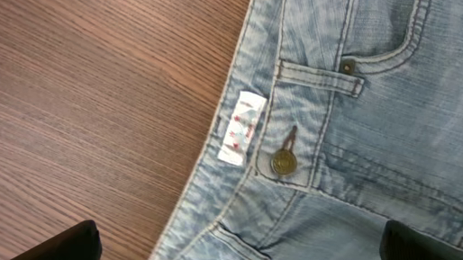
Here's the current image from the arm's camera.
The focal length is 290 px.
I need to move sideways to line up with the denim, and the move is 11.7 centimeters to the right.
The approach-axis offset between the TCP and the denim is 10.5 centimeters.
